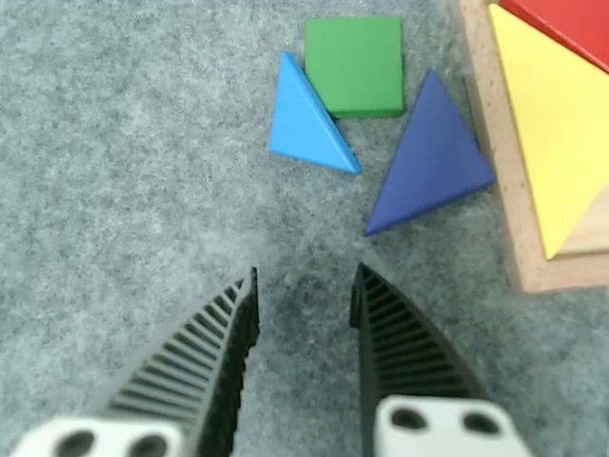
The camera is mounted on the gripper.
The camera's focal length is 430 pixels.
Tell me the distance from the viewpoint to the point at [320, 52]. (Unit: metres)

The depth is 0.159 metres.

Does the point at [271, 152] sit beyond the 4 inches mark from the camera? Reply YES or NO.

YES

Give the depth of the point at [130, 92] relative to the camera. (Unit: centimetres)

The depth is 17.2 centimetres.

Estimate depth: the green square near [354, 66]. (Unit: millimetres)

Looks like 158 millimetres.

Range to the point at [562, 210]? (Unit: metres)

0.144 metres from the camera.

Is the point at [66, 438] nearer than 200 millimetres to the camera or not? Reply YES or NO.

YES

